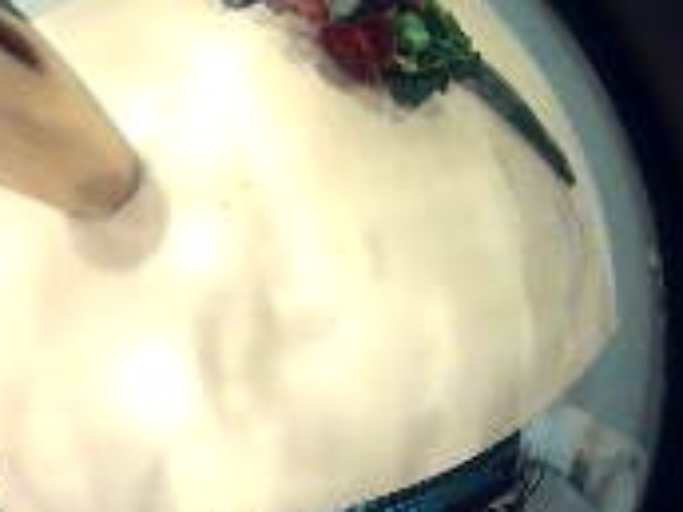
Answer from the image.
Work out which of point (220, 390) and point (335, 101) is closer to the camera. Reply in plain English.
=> Of point (220, 390) and point (335, 101), the camera is closer to point (220, 390).
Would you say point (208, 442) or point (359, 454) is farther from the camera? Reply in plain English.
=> Between point (208, 442) and point (359, 454), the object deeper in the scene is point (359, 454).
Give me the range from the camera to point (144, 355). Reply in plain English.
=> Seen from the camera, point (144, 355) lies at a depth of 24.9 centimeters.
